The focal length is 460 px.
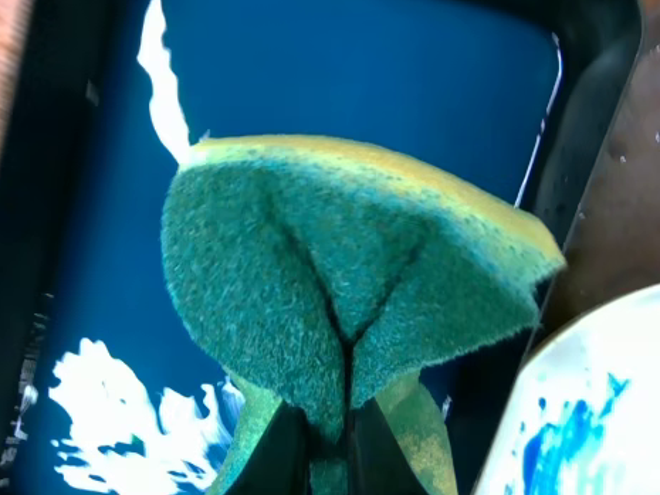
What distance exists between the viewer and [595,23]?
0.141 m

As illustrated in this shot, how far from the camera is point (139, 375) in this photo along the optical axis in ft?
0.639

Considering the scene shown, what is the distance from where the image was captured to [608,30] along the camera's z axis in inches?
5.48

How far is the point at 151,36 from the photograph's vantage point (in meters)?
0.181

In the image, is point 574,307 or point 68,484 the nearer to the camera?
point 574,307

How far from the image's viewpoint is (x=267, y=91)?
0.590 feet

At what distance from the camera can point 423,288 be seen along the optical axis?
8.1 cm

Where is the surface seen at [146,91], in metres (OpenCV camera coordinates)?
(-0.073, -0.062, 0.183)

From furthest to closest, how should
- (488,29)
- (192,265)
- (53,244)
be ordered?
(53,244)
(488,29)
(192,265)

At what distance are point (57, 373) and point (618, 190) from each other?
0.242 m

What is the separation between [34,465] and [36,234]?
105 mm

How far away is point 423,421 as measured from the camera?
99 mm

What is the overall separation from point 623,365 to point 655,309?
2.4 cm

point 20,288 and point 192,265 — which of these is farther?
point 20,288

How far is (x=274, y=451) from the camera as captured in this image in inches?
2.64

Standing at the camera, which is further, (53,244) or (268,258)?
(53,244)

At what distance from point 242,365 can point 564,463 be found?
0.159 metres

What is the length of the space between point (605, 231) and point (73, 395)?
23.0 cm

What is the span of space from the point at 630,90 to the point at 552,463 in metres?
0.147

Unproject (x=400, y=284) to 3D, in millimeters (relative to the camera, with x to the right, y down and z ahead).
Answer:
(12, 7, 81)

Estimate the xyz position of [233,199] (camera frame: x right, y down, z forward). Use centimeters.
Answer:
(-1.7, -0.9, 8.4)

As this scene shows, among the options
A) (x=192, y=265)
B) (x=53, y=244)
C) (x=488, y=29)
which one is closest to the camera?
(x=192, y=265)

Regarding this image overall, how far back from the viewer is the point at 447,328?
8.1 cm
